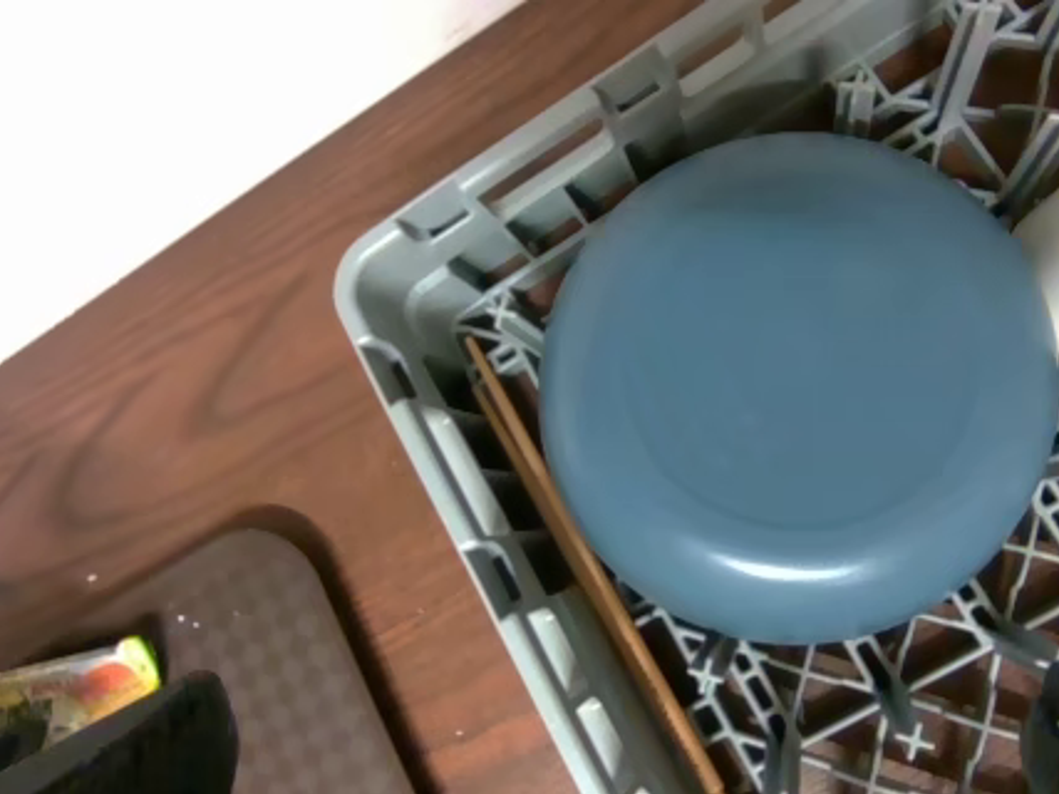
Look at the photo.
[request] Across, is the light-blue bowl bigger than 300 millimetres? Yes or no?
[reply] No
